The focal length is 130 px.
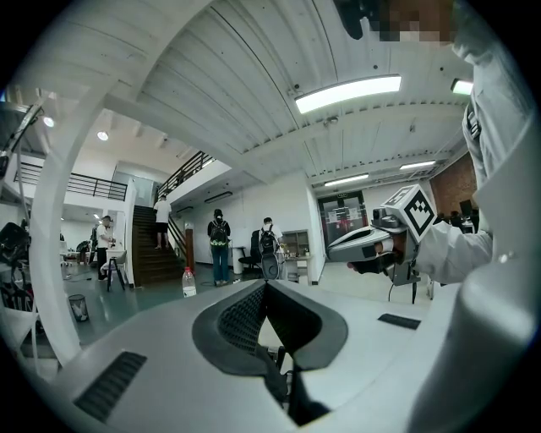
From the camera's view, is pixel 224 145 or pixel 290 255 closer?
pixel 224 145

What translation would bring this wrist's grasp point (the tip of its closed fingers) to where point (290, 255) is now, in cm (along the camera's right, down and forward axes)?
(48.5, 86.1, 272.4)

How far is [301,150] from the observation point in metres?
2.436

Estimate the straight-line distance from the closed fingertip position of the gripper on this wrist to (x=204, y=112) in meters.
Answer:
2.108

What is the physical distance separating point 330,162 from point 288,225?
1.908m

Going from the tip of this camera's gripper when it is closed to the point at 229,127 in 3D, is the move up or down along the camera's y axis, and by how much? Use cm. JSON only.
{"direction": "up", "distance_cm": 142.7}

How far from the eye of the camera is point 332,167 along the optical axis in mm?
3126

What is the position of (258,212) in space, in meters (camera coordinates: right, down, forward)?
(-0.297, -0.095, 3.533)

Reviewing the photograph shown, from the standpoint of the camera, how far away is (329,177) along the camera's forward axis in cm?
346.5

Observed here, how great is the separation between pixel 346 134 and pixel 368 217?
11.809ft

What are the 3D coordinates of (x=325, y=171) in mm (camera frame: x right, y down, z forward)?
(1625, -1283, 3354)

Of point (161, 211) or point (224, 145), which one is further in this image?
point (161, 211)

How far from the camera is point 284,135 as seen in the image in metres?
1.968

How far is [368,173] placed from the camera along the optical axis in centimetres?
267.4

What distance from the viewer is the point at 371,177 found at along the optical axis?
3.412 meters

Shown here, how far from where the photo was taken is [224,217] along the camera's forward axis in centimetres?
410.7

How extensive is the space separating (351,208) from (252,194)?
12.594 ft

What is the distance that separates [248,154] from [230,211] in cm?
217.6

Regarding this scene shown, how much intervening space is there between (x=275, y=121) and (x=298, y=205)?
1913mm

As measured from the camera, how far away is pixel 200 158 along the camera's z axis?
3.528 metres

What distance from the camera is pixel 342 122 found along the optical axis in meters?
1.526

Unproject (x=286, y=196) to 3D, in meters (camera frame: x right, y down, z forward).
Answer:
(0.462, -0.500, 3.216)

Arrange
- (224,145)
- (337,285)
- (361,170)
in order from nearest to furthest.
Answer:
1. (224,145)
2. (337,285)
3. (361,170)

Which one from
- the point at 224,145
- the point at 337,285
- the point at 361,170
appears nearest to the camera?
the point at 224,145

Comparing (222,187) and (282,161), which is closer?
(282,161)

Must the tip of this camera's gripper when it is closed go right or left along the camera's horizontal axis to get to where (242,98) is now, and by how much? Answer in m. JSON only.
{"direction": "left", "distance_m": 0.341}

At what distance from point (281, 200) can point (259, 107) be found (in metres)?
2.183
